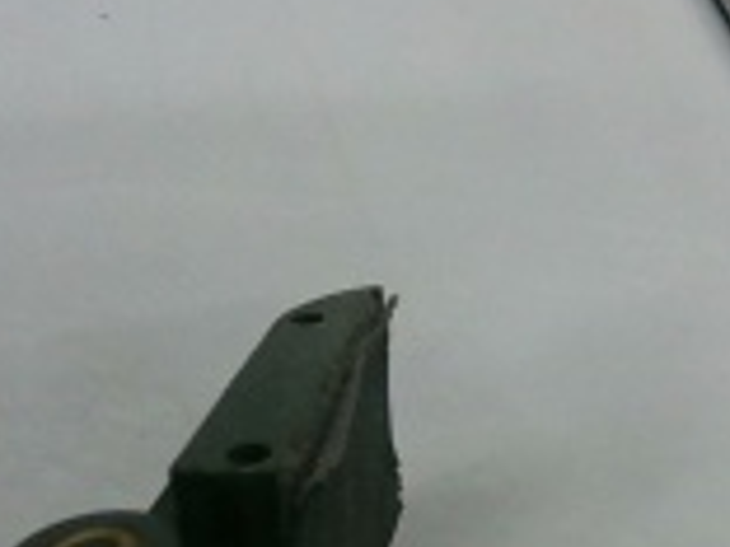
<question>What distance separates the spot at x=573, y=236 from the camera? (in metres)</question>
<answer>0.159</answer>
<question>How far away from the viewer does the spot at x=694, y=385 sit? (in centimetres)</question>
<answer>14.8</answer>
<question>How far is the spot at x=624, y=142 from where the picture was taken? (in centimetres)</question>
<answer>17.3</answer>
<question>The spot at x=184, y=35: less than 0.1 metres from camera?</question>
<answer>no</answer>
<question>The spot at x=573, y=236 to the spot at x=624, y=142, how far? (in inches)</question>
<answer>1.0</answer>
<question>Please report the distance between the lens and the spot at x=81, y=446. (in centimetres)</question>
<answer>12.7</answer>
